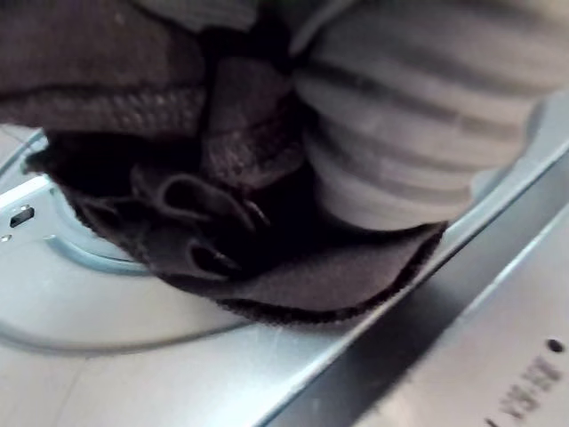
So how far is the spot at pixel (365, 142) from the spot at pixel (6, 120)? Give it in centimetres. 7.5cm
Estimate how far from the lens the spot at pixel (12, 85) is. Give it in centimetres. 5.1cm
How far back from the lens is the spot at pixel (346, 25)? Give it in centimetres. 4.9cm
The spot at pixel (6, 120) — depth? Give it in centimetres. 5.5cm
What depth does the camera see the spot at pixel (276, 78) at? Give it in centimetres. 5.7cm
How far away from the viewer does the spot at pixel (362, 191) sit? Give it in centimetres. 6.3cm
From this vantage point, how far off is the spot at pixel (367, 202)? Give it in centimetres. 6.4cm
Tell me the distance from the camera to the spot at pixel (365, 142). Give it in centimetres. 5.7cm
